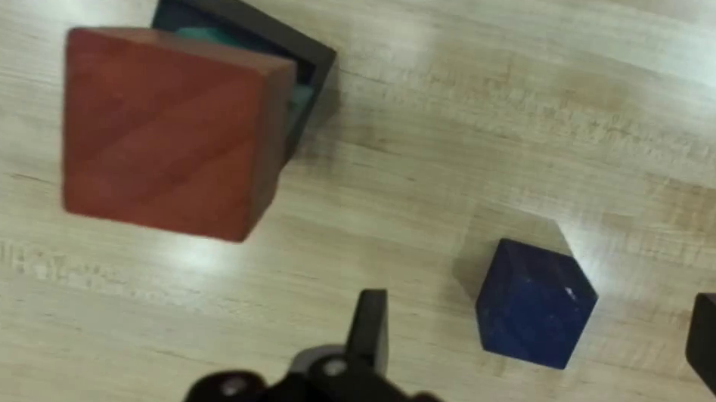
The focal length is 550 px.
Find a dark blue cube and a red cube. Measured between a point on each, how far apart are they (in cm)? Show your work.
Dark blue cube: at (533, 308), depth ≈ 29.7 cm
Red cube: at (161, 137), depth ≈ 14.9 cm
Difference in the image plane ≈ 13.9 cm
Depth difference = 29.7 - 14.9 = 14.8 cm
Distance = sqrt(difference in the image plane^2 + depth difference^2) = sqrt(13.9^2 + 14.8^2) = 20.3 cm
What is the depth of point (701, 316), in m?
0.154
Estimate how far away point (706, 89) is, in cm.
30.2
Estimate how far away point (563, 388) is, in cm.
38.2
